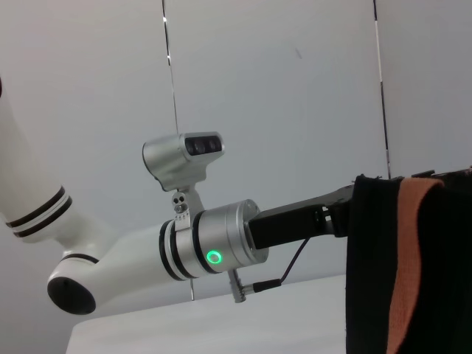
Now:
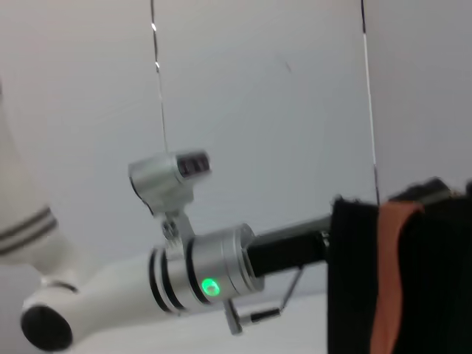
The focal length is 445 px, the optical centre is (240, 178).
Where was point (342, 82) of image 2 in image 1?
[354, 71]
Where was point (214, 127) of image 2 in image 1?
[225, 118]
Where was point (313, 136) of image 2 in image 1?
[324, 126]
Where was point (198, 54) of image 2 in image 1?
[209, 46]
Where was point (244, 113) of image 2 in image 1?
[255, 104]
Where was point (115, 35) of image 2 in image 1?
[126, 27]
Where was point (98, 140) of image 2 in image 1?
[111, 133]
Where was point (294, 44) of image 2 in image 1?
[305, 34]
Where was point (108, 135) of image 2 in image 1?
[121, 127]
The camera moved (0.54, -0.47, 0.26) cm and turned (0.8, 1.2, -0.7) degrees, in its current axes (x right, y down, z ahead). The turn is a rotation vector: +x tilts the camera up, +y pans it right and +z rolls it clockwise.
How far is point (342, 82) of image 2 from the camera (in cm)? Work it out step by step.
Same point in image 1: (354, 71)
Lens distortion: small
Without the rotation = (354, 71) rotated by (-0.8, -1.2, 0.7) degrees = (345, 79)
Shift in x = 345 - 342 = 3 px, too small to triangulate
Depth by eye ≈ 87.8 cm
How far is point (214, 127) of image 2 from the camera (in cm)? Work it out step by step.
Same point in image 1: (225, 118)
Lens distortion: small
Without the rotation = (225, 118) rotated by (-0.8, -1.2, 0.7) degrees = (216, 124)
Shift in y = 124 - 127 = -3 px, too small to triangulate
Depth by eye ≈ 82.2 cm
